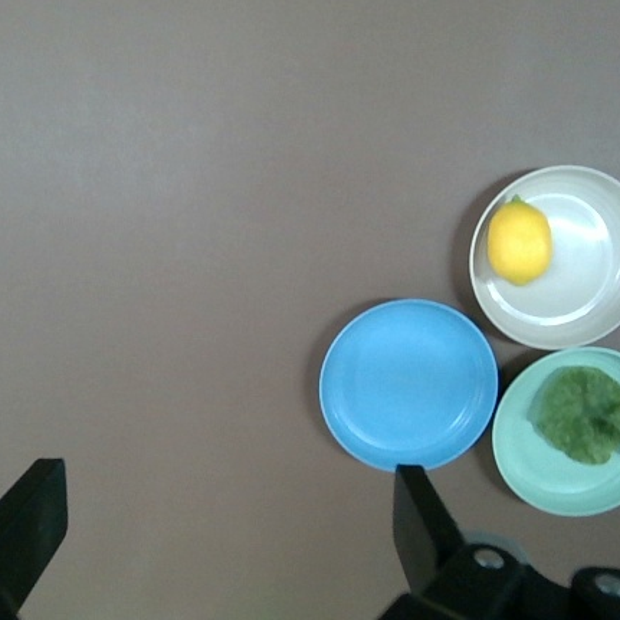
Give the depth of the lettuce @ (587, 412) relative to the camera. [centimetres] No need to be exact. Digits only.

62

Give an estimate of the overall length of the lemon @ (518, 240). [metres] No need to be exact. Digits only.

0.09

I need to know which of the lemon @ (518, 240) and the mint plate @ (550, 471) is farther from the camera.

mint plate

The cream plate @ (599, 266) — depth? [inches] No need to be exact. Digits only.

24

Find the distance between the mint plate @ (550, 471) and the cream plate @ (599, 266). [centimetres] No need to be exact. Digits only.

24

